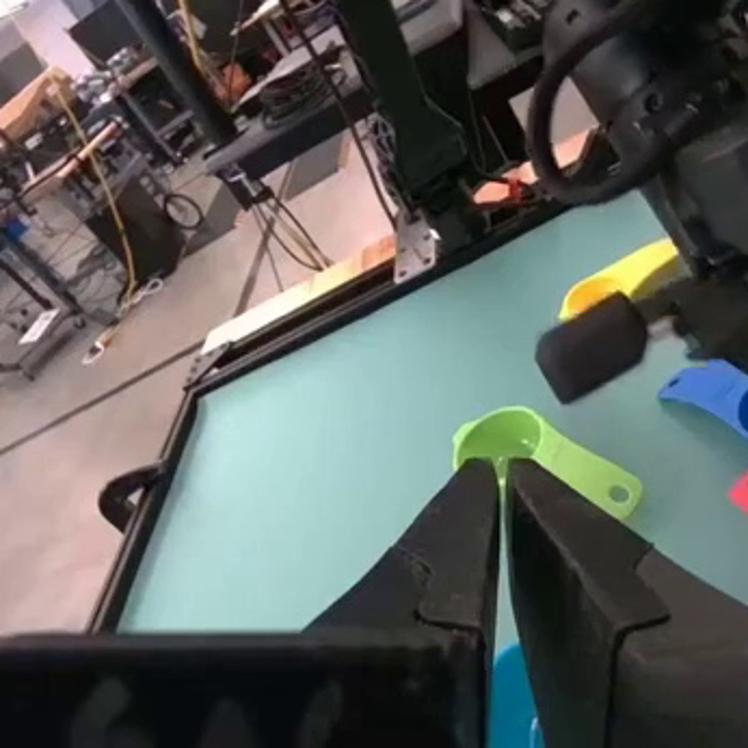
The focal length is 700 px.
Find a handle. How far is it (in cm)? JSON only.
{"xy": [135, 481], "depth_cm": 71.5}
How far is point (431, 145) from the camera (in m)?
0.65
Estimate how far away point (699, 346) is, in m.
0.24
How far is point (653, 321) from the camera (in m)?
0.25
